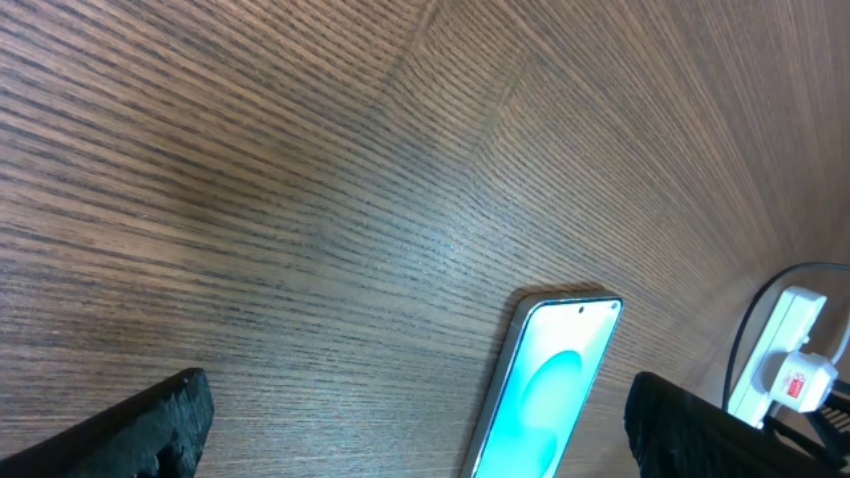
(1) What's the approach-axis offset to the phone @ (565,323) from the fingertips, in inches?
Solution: Close to 3 in.
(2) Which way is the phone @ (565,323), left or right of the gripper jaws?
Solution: Easy: right.
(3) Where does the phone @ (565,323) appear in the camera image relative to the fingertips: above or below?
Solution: In the camera image, the phone @ (565,323) is above the fingertips.
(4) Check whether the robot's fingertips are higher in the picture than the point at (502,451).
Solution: Yes.
